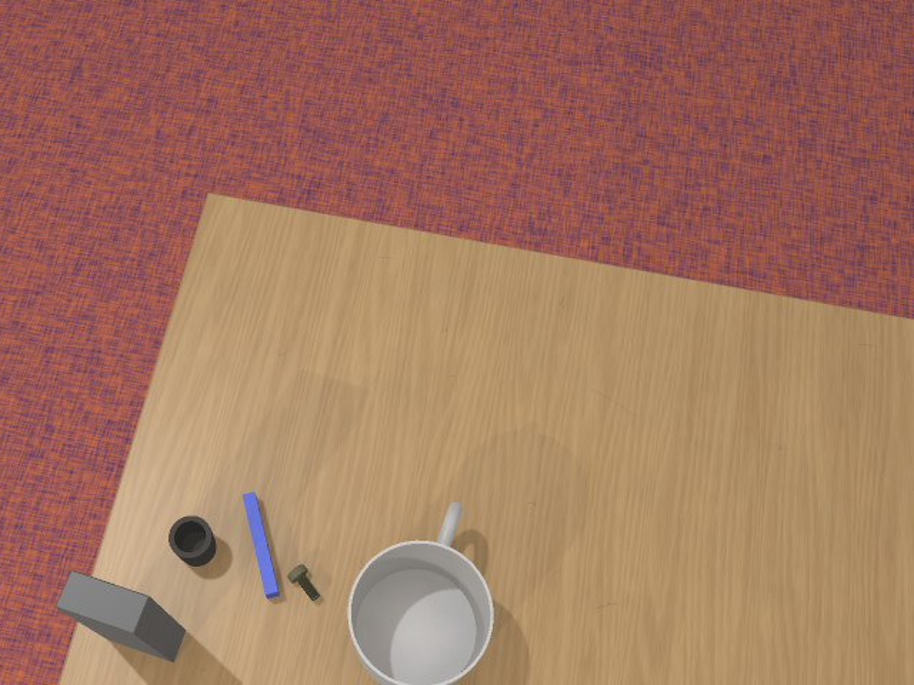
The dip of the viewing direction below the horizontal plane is 66 degrees.
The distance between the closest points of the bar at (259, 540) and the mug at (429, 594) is 2.2 inches.
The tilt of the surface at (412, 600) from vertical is 90 degrees.
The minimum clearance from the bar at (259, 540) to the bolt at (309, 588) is 0.3 inches.
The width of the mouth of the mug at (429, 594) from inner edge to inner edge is 3.6 inches.
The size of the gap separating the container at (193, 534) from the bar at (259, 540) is 1.0 inches.
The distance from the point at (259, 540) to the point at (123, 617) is 6.3 inches.
